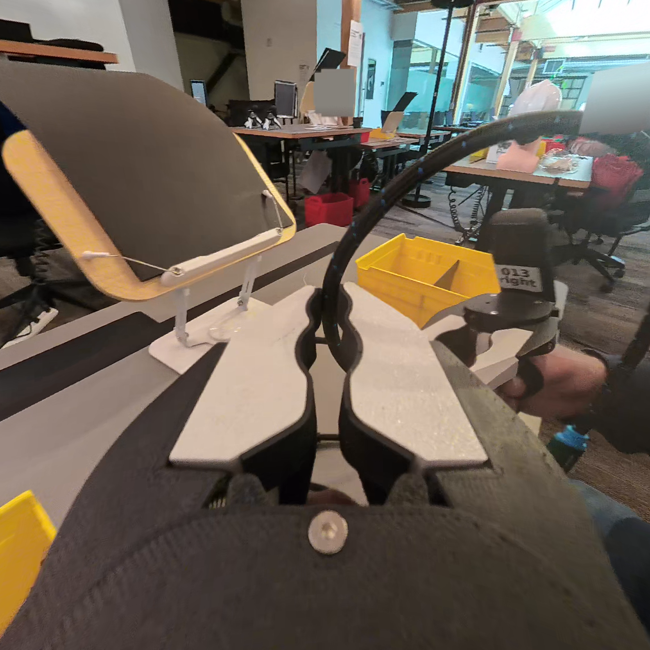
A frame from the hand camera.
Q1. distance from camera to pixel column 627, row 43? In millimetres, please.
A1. Maybe 4685 millimetres.

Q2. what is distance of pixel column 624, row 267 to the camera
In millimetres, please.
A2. I'd say 2349 millimetres.

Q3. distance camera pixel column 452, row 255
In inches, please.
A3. I'd estimate 26.9 inches.

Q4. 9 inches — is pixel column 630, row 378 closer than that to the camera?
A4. no

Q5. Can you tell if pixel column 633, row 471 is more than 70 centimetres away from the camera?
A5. yes

